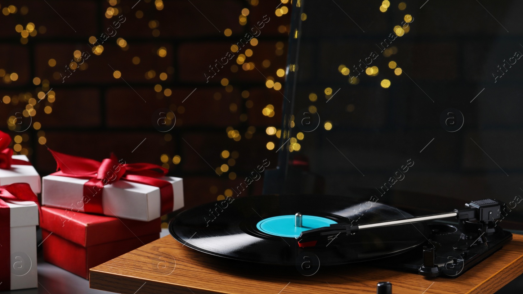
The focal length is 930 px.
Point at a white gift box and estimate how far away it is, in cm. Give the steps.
Location: (111, 197)
Endpoints: (42, 192), (183, 201)
Size in pixels = sqrt((183 - 42)^2 + (201 - 192)^2) = 141 px
Actual size: about 19.8 cm
Distance from the camera = focal length * actual size / size in pixels = 930 * 19.8 / 141 = 130.6 cm
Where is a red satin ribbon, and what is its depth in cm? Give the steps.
Location: (113, 176)
Endpoints: (57, 168), (173, 189)
Size in pixels = sqrt((173 - 57)^2 + (189 - 168)^2) = 118 px
Actual size: about 16.8 cm
Distance from the camera = focal length * actual size / size in pixels = 930 * 16.8 / 118 = 132.4 cm
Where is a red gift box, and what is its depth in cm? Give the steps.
Location: (91, 238)
Endpoints: (44, 240), (159, 234)
Size in pixels = sqrt((159 - 44)^2 + (240 - 234)^2) = 115 px
Actual size: about 16.2 cm
Distance from the camera = focal length * actual size / size in pixels = 930 * 16.2 / 115 = 131.0 cm
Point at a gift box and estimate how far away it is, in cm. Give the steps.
Location: (112, 188)
Endpoints: (43, 181), (182, 195)
Size in pixels = sqrt((182 - 43)^2 + (195 - 181)^2) = 140 px
Actual size: about 20.0 cm
Distance from the camera = focal length * actual size / size in pixels = 930 * 20.0 / 140 = 132.9 cm
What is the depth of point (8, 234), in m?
1.228
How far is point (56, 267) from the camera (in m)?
1.351
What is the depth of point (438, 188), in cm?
139.6
